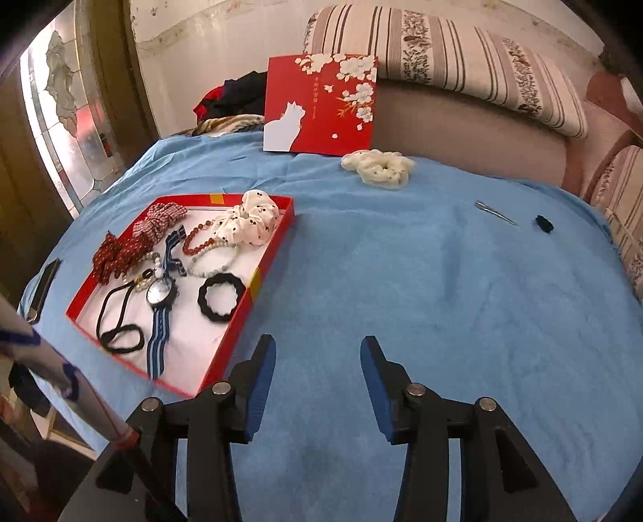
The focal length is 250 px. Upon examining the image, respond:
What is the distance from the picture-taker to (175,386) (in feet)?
0.603

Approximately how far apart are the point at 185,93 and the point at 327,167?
976 mm

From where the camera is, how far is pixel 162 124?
2.888 ft

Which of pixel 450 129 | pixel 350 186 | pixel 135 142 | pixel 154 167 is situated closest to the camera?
pixel 350 186

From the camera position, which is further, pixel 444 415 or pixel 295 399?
pixel 295 399

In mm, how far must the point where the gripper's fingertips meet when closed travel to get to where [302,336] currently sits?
95

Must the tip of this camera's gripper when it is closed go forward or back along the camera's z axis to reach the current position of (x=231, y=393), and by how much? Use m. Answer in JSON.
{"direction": "back", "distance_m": 0.056}

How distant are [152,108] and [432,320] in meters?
1.381

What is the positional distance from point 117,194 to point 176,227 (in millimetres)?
373

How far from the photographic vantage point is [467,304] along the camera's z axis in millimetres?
230

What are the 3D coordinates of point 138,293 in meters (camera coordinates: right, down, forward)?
(-0.225, 0.020, 0.252)

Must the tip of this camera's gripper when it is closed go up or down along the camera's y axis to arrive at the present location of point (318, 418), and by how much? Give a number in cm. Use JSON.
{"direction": "down", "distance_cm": 7.4}

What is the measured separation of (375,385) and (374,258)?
0.680 ft

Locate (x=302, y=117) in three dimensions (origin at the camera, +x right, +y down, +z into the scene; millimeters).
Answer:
(-30, -336, 439)

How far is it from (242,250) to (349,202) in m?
0.168

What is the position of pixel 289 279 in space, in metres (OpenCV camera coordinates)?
(-0.030, 0.002, 0.266)

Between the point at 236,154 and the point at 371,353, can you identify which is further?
the point at 236,154

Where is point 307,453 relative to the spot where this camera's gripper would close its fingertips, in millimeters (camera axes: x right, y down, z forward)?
(-9, 96, 22)

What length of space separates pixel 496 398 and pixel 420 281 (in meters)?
0.150

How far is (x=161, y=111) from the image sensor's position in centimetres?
83.7

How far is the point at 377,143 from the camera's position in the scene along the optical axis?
0.509 metres

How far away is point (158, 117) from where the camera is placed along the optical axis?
2.764 ft

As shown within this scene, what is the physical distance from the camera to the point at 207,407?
0.213ft

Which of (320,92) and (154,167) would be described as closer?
(320,92)

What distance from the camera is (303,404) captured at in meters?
0.179

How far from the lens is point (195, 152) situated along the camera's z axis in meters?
0.533

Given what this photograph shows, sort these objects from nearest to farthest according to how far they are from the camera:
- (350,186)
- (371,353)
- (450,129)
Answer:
(371,353), (350,186), (450,129)
